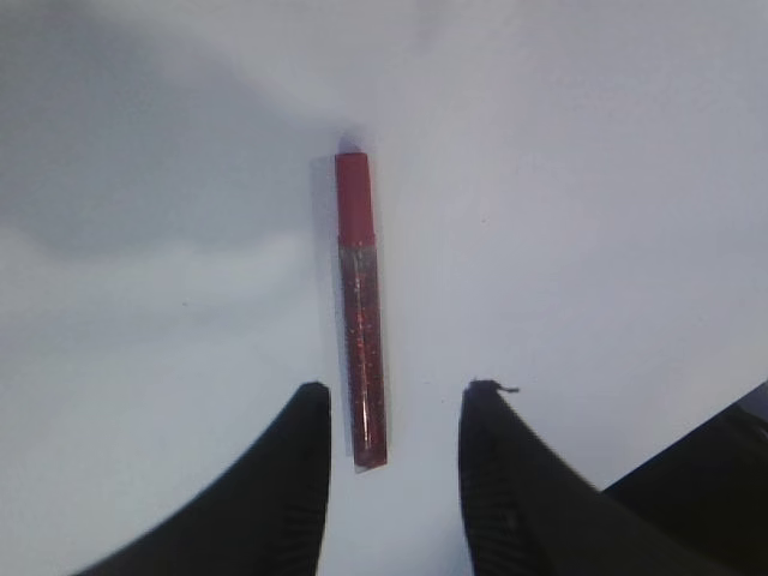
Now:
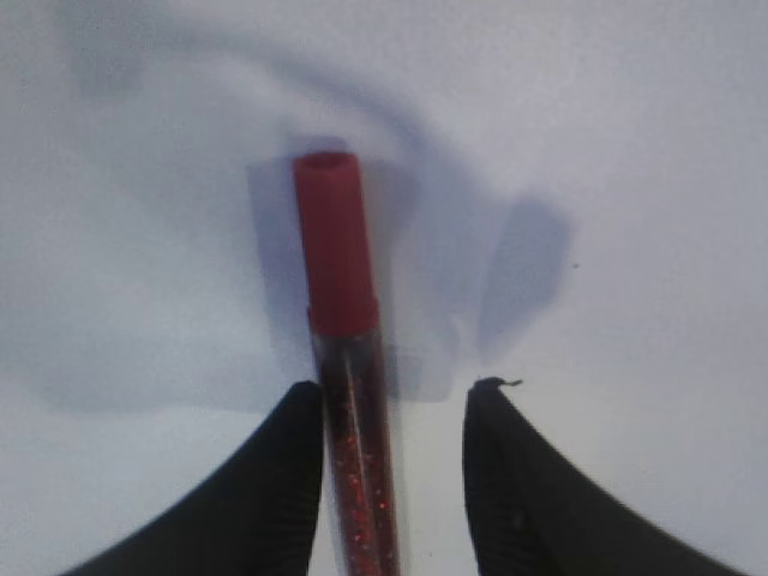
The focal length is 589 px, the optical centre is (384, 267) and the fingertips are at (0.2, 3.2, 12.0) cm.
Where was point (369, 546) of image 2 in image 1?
[365, 390]
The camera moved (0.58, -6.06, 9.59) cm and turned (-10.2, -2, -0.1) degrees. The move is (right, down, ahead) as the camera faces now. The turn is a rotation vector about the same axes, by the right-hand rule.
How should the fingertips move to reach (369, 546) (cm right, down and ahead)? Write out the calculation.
Match in image 1: (365, 390)
Lens distortion: small
With the camera's turn undone = (365, 390) rotated by (10.2, 2, 0.1) degrees = (386, 283)
Disparity in y = 283 − 546 = -263 px
Pixels from centre = 283 − 267 = 16 px
Depth = (focal length × move down − pixels from centre × move ahead) / disparity = (589 × (-6.06) − 16 × 9.59) / (-263) = (-3569.34 − 153.44) / (-263) = -3722.78 / (-263) = 14.2 cm
Right of the camera = (x − centre x) × depth / focal length = (369 − 384) × 14.2 / 589 = -0.4 cm
Down from the camera = (y − centre y) × depth / focal length = (546 − 267) × 14.2 / 589 = 6.7 cm
Offset = (right, down, depth) − fingertips = (-0.4, 6.7, 14.2) − (0.2, 3.2, 12.0) = (-0.6, 3.5, 2.2) cm
Between the fingers? no
